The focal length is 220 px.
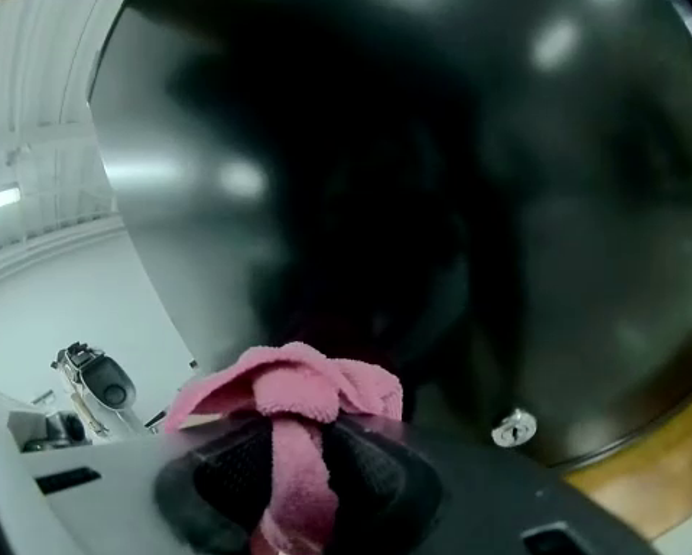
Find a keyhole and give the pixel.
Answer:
(515, 431)

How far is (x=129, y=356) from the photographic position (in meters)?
1.789

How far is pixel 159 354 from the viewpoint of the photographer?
2.157m

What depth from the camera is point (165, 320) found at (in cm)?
239.0

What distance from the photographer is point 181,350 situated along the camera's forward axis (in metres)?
2.455

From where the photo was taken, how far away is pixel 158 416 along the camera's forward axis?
5.865 feet

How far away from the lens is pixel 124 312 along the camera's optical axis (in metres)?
1.913

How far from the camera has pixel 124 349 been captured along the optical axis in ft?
5.801

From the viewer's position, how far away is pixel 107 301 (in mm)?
1739

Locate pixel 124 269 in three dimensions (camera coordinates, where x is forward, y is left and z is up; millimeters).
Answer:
(2049, 2957, 193)

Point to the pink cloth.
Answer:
[289, 412]

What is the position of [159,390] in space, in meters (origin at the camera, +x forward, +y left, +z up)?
(1.962, 2.386, -1.475)
